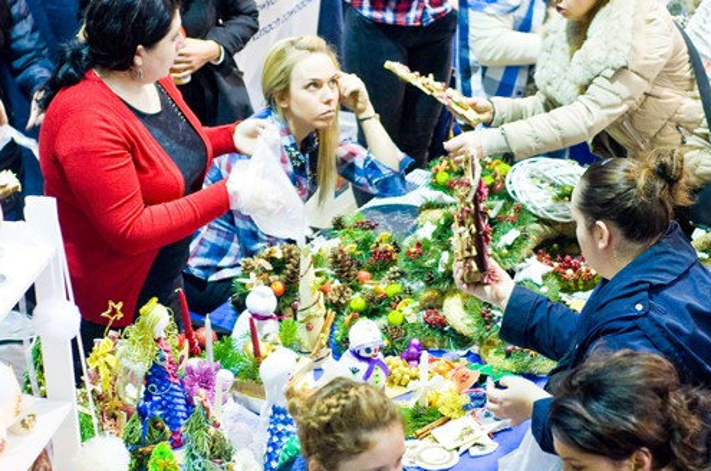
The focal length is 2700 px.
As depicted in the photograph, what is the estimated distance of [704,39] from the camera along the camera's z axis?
1173 cm

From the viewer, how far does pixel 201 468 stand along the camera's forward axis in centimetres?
610

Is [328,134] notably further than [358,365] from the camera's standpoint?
Yes

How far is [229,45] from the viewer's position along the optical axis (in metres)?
9.81

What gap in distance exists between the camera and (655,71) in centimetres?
823

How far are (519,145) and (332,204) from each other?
1.29 m

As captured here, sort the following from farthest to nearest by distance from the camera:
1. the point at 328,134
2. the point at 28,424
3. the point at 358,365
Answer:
1. the point at 328,134
2. the point at 358,365
3. the point at 28,424

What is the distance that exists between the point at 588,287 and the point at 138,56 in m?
1.56

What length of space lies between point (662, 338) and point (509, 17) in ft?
19.1

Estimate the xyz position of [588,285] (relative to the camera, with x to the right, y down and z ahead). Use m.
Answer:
(0.67, 0.14, 7.79)

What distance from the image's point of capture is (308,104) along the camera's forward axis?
836 cm

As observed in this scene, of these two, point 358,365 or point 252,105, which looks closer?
point 358,365

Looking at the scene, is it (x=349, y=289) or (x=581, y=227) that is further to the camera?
(x=349, y=289)

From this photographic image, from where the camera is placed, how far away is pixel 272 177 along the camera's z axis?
7454 mm

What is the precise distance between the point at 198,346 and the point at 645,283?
1.85 m

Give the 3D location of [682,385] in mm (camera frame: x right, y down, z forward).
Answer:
(570, 261, 4690)

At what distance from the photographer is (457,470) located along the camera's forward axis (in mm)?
6574

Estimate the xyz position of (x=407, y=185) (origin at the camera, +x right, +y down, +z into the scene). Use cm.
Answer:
(17, -17, 906)

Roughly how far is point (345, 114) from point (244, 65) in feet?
2.53

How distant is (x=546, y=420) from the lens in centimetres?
542

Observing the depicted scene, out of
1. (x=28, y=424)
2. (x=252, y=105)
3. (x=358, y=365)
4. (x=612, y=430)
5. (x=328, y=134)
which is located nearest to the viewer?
(x=612, y=430)

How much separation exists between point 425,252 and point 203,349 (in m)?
1.13

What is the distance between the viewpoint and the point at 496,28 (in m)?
11.1
